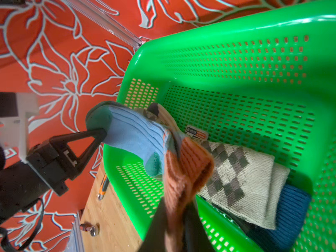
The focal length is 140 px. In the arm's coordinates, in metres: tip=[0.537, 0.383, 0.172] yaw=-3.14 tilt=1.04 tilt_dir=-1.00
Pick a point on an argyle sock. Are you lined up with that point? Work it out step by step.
Argyle sock: at (236, 172)
Spot straight below the gripper: (241, 193)
Error right in the image ≈ -0.003 m
Error up in the image ≈ 0.023 m
Image right, in the arm's axes = (cos(yaw), sin(yaw)) = (cos(-3.14), sin(-3.14)) = (-1.000, -0.002)
Image up, in the arm's axes = (-sin(yaw), cos(yaw)) = (0.002, -1.000)
Move = error right × image right + error up × image up = -0.003 × (-1.000, -0.002) + 0.023 × (0.002, -1.000) = (0.003, -0.023) m
Target = tip + move = (0.537, 0.383) + (0.003, -0.023) = (0.540, 0.360) m
Length of the move = √(0.003² + (-0.023)²) = 0.023 m
Lined up (within 0.02 m)? 0.023 ≥ 0.02, so no
